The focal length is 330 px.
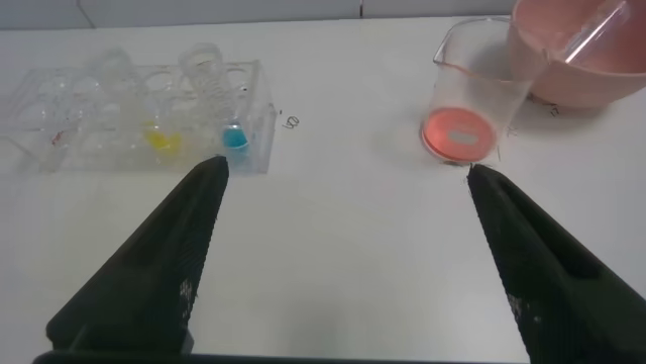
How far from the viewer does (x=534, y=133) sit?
0.337m

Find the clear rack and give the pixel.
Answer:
(91, 120)

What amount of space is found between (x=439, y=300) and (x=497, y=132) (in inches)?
6.38

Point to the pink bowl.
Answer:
(575, 61)

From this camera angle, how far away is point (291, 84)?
1.310 ft

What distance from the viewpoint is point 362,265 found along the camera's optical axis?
278 millimetres

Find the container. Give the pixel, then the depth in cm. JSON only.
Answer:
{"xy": [474, 91], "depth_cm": 26.2}

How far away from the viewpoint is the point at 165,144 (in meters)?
0.312

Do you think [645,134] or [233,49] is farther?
[233,49]

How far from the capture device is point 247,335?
0.835ft

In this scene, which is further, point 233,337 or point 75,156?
point 75,156

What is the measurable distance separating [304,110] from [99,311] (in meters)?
0.329

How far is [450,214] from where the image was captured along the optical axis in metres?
0.296

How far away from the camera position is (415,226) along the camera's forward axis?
0.292 metres

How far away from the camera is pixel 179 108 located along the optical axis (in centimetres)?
31.3

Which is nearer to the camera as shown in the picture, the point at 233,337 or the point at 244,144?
the point at 233,337

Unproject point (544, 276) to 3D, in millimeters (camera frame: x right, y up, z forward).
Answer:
(54, -22, 79)

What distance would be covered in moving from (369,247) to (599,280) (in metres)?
0.214

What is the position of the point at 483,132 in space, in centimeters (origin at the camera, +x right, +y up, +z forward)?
(14.9, 4.8, 29.7)

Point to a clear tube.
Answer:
(596, 35)

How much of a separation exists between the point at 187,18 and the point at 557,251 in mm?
532
